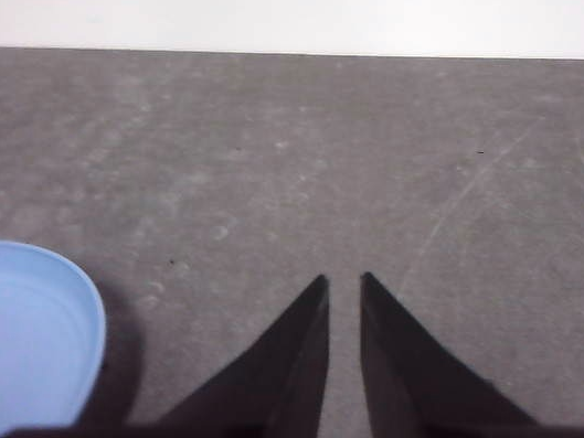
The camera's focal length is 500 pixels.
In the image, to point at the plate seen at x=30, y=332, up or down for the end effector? Down.
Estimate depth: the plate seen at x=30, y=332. 10.5 in.
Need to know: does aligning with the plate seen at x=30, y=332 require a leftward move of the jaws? Yes.
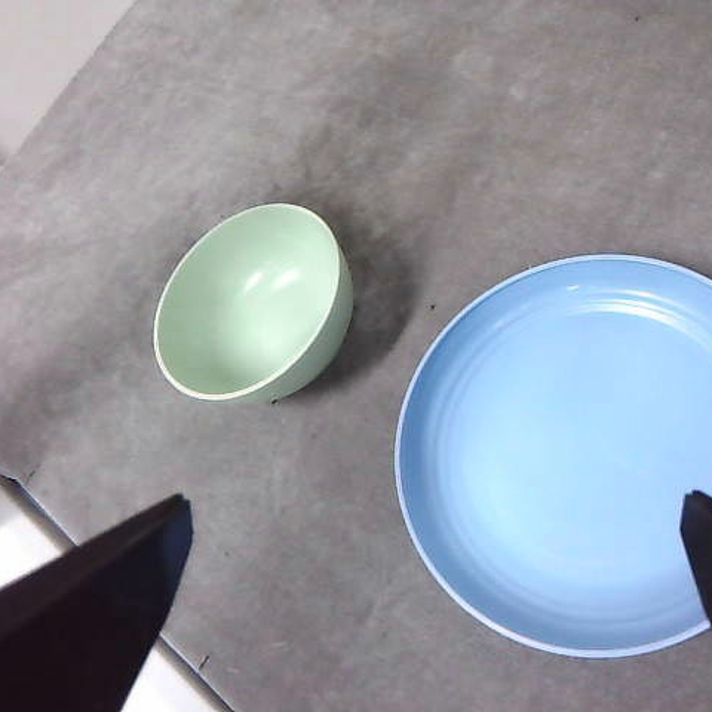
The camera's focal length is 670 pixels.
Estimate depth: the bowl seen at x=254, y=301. 18.4 in.
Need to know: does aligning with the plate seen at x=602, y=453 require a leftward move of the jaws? No.
